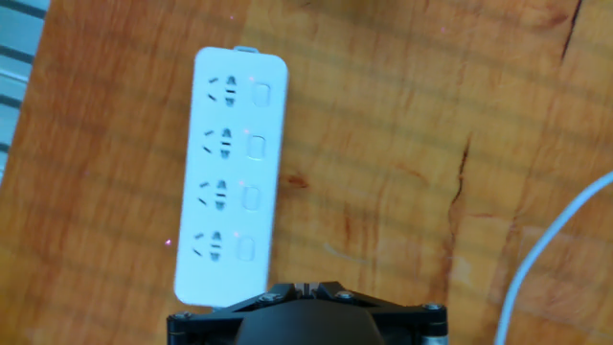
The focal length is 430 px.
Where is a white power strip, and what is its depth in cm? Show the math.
Pixel: (241, 77)
Edge pixels: (185, 172), (276, 181)
Apparent size = sqrt((276 - 185)**2 + (181 - 172)**2) = 91 px
Real size ~ 7.4 cm
Depth = focal length * real size / apparent size = 430 * 7.4 / 91 = 35.0 cm
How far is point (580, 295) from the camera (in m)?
0.394
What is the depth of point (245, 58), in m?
0.351
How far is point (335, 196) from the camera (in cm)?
38.8
